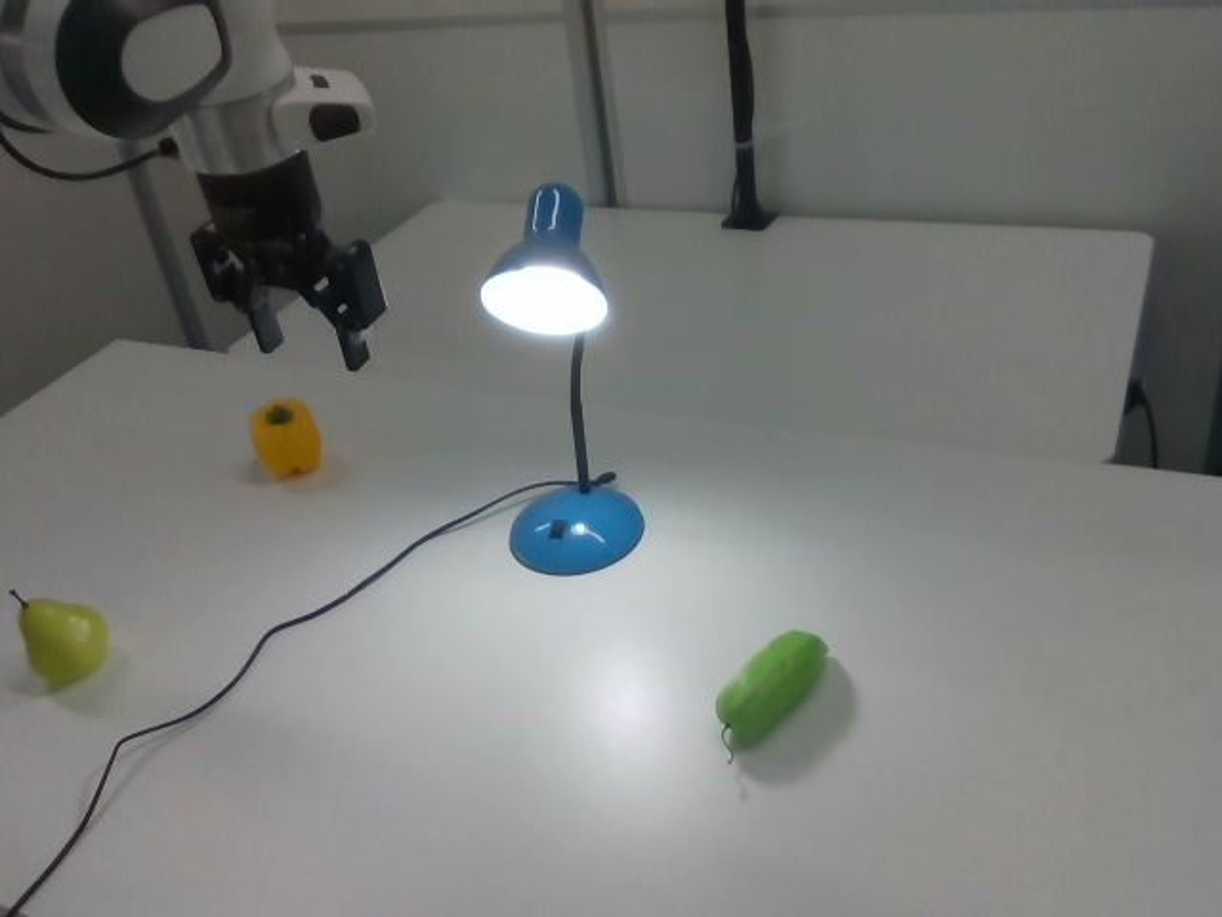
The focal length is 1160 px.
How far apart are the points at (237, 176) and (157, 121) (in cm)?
10.7
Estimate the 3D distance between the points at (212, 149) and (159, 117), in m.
0.08
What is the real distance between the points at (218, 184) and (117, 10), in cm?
16.2
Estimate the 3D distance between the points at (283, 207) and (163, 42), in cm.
15.5
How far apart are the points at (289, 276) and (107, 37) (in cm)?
22.8
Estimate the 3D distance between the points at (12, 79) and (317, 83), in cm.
19.5
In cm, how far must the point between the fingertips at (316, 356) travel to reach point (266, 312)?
5.0
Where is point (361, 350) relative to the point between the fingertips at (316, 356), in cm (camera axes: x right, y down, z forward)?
4.3, -0.1, -3.4
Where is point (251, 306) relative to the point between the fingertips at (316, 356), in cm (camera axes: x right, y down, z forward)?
-4.2, -3.5, -2.5
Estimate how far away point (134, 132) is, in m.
0.66
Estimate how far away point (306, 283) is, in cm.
82.5
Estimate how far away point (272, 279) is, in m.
0.84
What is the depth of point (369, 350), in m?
0.87
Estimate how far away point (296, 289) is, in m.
0.83
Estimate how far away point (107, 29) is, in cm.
61.6
